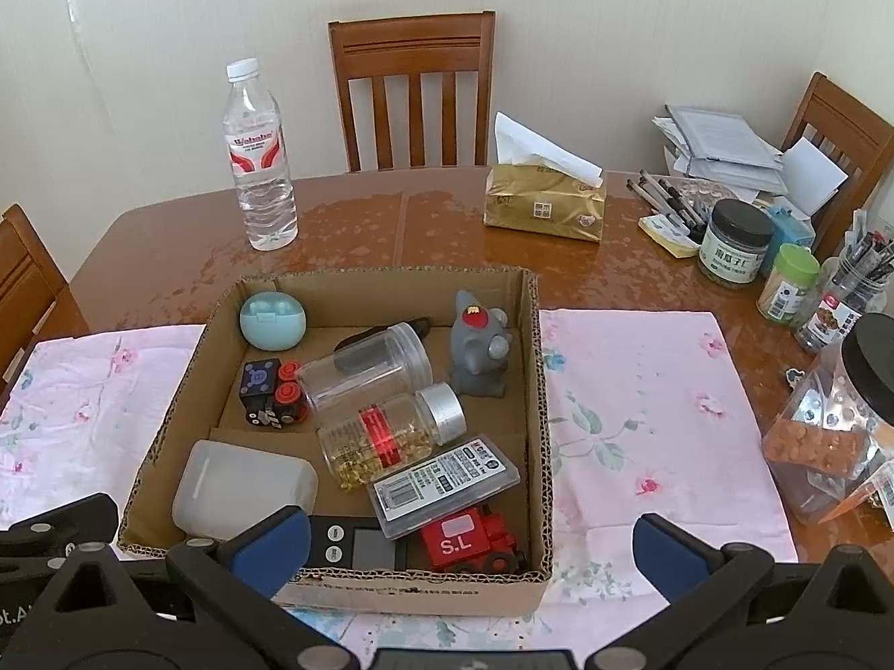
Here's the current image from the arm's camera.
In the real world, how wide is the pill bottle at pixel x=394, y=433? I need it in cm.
4.2cm.

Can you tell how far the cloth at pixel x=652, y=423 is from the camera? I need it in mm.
382mm.

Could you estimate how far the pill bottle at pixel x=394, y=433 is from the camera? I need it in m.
0.303m.

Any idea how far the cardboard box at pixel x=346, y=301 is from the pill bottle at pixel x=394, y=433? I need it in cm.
15.9cm.

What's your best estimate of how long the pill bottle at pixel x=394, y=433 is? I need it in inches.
3.6in.

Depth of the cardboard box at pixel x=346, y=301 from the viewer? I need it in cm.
40.9cm.

